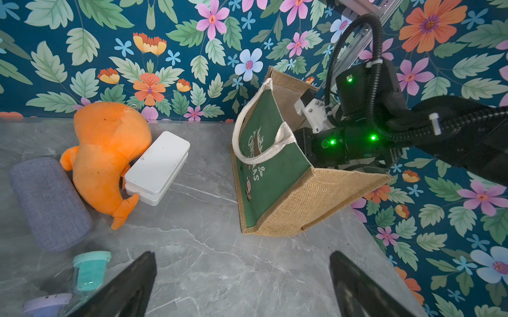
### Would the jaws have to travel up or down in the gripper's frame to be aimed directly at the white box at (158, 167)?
down

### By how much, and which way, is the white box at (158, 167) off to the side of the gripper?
left by 169 millimeters

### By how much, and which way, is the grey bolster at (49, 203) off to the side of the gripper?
left by 287 millimeters

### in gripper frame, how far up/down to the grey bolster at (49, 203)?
down by 83 millimeters

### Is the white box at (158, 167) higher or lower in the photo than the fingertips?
higher

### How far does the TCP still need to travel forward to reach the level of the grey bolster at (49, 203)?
143 millimeters

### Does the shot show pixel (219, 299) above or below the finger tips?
below

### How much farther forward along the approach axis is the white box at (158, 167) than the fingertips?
239 millimeters

